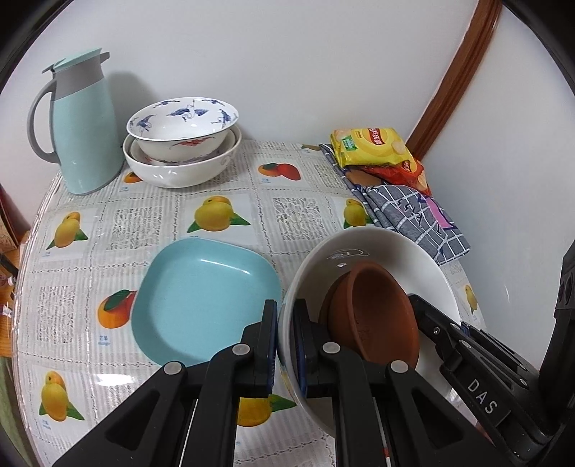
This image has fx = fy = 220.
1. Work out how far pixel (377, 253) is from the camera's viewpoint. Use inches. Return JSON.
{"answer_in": 5.5}
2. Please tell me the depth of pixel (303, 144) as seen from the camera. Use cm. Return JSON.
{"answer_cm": 51.3}
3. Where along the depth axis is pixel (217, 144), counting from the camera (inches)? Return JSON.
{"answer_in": 11.5}
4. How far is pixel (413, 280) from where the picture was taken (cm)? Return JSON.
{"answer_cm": 13.7}
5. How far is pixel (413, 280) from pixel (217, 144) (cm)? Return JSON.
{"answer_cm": 30.2}
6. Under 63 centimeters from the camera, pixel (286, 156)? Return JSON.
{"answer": true}
